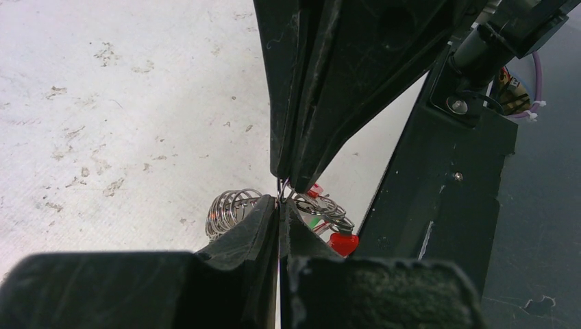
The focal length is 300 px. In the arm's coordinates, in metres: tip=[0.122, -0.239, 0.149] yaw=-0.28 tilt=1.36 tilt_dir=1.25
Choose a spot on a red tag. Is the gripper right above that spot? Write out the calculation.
Red tag: pixel (344, 243)
Where the gripper would land: (278, 201)
Gap right in the image ≈ 0.048 m
Gap up in the image ≈ -0.009 m
Image right, in the arm's axes = (cos(yaw), sin(yaw)) = (cos(-0.28), sin(-0.28)) = (0.961, -0.276)
Image up, in the arm's axes = (-sin(yaw), cos(yaw)) = (0.276, 0.961)
Move = gap right × image right + gap up × image up = 0.048 × (0.961, -0.276) + (-0.009) × (0.276, 0.961) = (0.044, -0.022) m
New position = tip + move = (0.122, -0.239) + (0.044, -0.022) = (0.166, -0.261) m
Length of the move = √(0.044² + (-0.022)²) = 0.049 m
Lined up (within 0.02 m)? 0.049 ≥ 0.02, so no
